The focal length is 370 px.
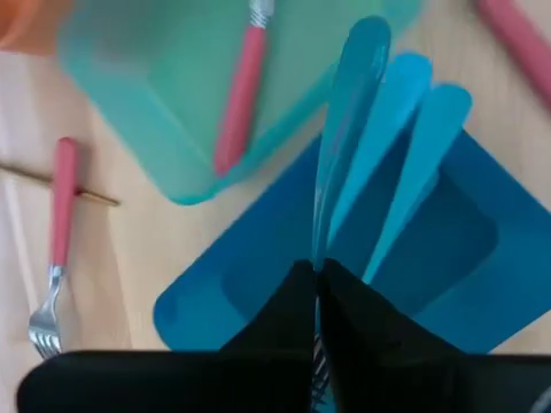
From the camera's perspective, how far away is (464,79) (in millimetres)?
216

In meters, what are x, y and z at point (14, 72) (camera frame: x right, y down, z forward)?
(-0.205, -0.105, 0.291)

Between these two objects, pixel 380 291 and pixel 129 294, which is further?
pixel 129 294

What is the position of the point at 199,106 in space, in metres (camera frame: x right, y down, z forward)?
(-0.052, -0.069, 0.256)

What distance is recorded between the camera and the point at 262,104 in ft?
0.802

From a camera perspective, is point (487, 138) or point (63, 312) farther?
point (63, 312)

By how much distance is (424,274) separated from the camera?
232 mm

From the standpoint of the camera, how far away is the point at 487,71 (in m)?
0.214

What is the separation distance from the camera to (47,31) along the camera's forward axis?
0.660ft

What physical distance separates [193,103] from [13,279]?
0.218 m

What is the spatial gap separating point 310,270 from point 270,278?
0.165m

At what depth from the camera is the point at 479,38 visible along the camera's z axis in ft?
0.698

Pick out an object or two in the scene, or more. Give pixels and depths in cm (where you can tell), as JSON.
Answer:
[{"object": "blue-handled fork", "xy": [341, 137]}, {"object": "pink-handled fork", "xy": [242, 85], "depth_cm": 23.3}]

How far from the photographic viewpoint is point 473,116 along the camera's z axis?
217 millimetres

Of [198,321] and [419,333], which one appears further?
[198,321]

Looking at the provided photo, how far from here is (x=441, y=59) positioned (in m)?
0.219

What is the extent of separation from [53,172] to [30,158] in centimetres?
2.4

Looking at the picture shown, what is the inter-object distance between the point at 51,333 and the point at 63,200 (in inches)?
4.45
